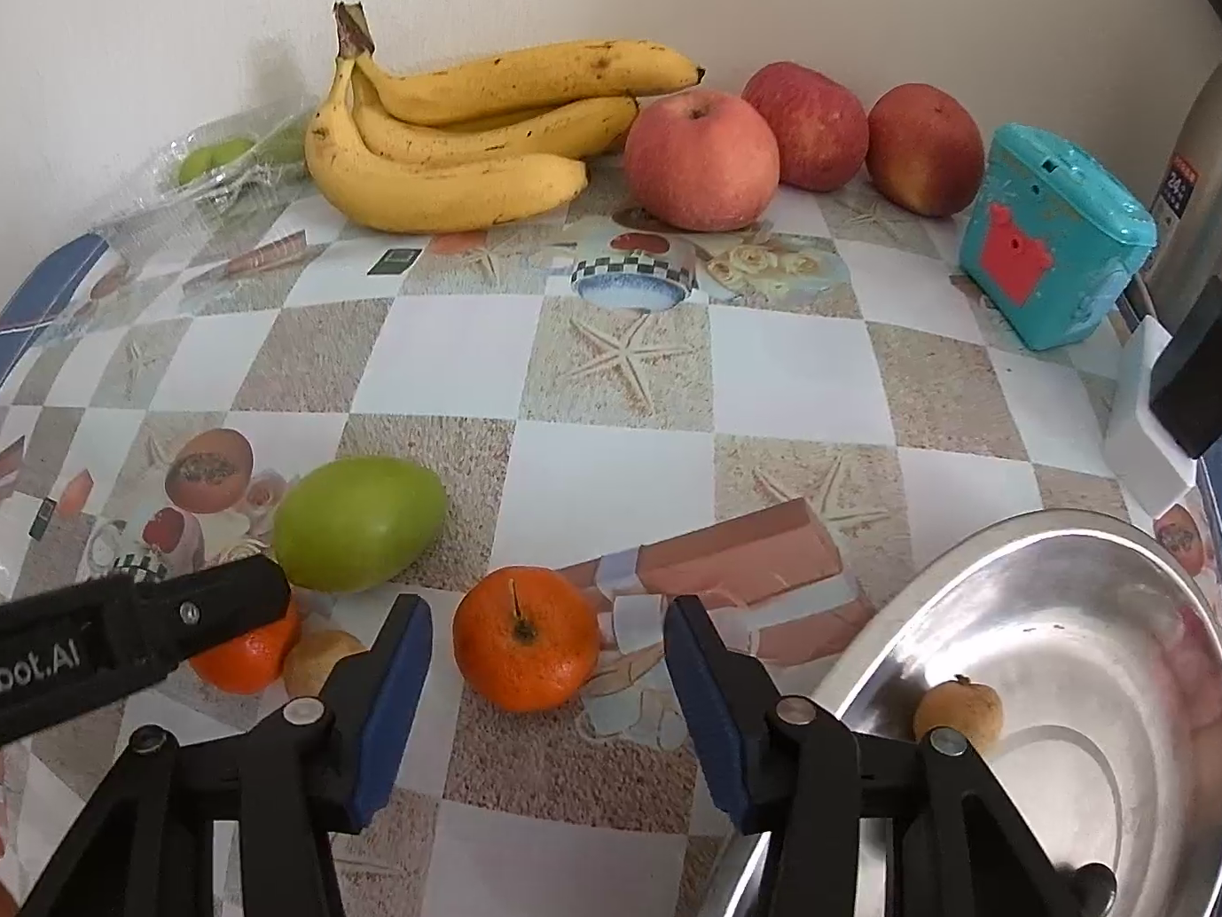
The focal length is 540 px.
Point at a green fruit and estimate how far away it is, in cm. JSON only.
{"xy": [356, 521], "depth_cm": 14.1}
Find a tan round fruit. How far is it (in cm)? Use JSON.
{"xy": [316, 653], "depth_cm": 13.2}
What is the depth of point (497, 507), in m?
0.171
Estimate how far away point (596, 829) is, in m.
0.118
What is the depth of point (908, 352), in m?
0.179
